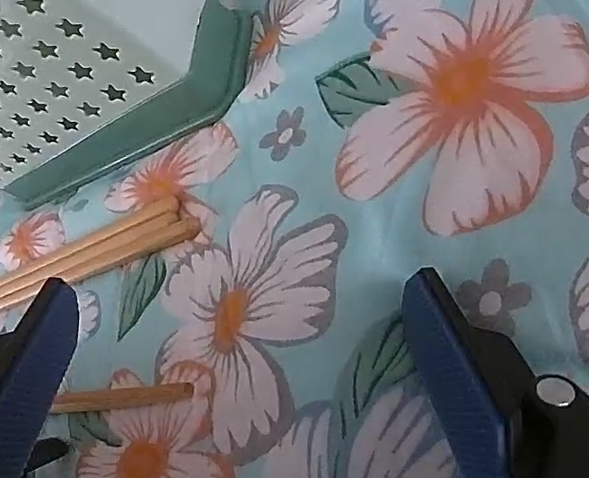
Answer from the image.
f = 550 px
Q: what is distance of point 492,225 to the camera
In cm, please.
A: About 11.2 centimeters
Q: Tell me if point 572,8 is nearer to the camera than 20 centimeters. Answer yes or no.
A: Yes
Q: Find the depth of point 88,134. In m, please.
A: About 0.227 meters
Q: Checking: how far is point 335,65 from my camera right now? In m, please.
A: About 0.161 meters
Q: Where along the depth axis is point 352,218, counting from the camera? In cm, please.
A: About 13.9 centimeters
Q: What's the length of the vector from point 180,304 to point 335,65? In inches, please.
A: About 3.5 inches
